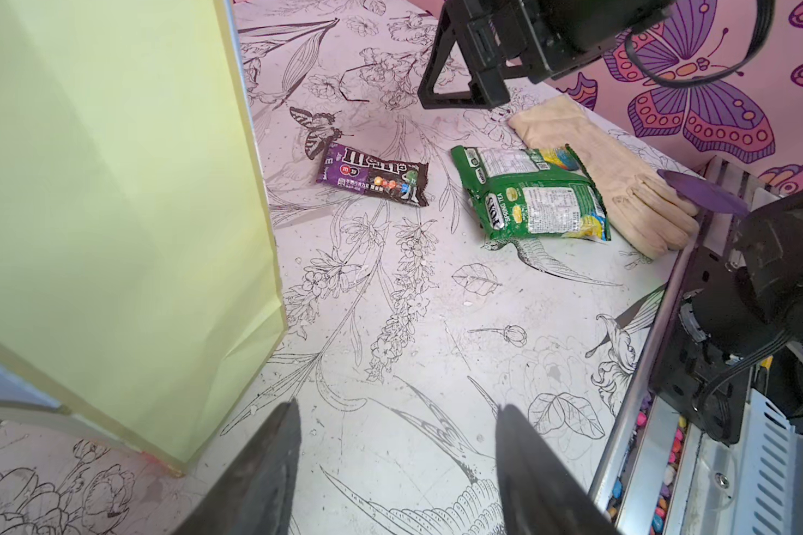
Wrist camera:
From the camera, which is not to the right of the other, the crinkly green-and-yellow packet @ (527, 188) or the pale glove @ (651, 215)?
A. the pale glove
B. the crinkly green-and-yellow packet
B.
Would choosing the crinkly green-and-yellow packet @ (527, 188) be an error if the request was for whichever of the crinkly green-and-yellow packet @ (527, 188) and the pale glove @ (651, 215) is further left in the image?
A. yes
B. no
B.
